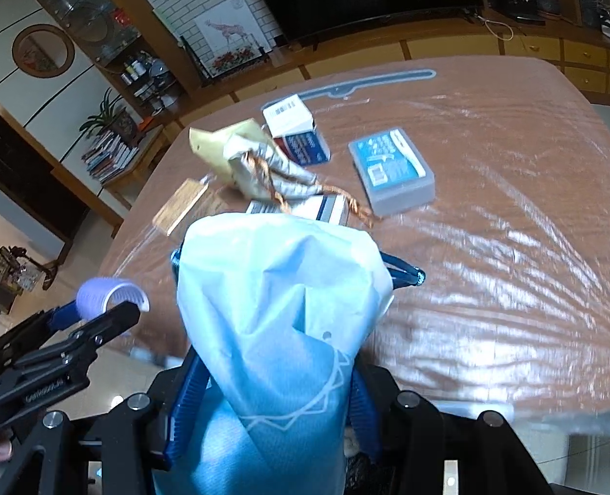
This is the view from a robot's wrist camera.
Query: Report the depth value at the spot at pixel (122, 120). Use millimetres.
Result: The spot at pixel (122, 120) sits about 1643 millimetres away.
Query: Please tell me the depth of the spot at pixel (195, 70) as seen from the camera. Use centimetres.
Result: Around 186.4 centimetres.
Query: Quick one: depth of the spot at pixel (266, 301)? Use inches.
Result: Somewhere near 3.6 inches.
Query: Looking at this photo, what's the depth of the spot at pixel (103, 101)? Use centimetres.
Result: The depth is 161.0 centimetres.
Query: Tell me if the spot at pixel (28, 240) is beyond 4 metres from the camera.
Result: no
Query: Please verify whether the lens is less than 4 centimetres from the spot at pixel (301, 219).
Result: no
